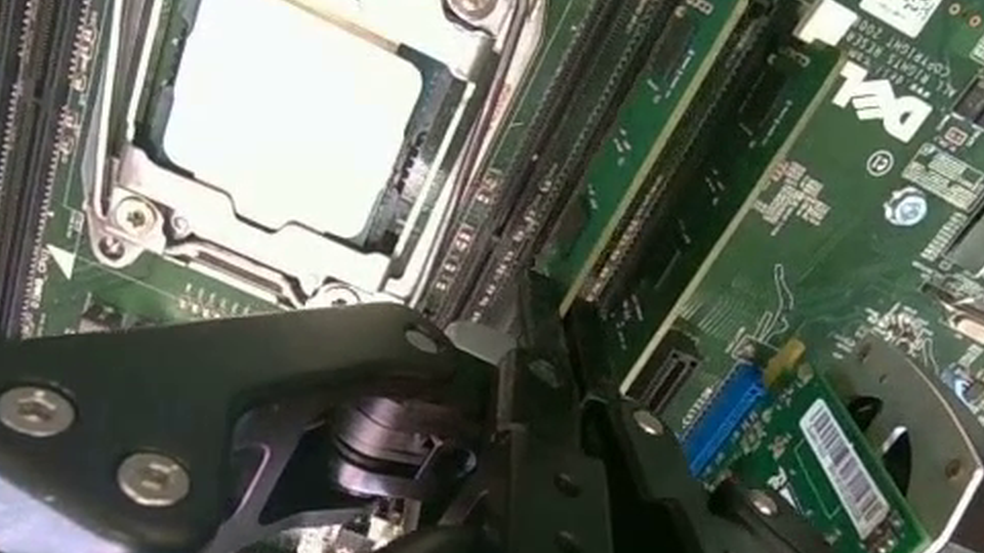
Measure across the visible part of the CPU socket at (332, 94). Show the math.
Real size ≈ 7.7 cm
Endpoints: (106, 61), (501, 119)
Size in the image = √((501 - 106)² + (119 - 61)²) = 399 px
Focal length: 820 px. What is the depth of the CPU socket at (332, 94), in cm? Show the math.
Depth = focal length × real size / size in the image = 820 × 7.7 / 399 = 15.8 cm
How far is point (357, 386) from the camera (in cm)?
10.6
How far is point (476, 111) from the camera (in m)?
0.16
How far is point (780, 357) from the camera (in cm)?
17.9
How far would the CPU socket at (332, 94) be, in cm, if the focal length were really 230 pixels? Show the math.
Depth = focal length × real size / size in the image = 230 × 7.7 / 399 = 4.4 cm
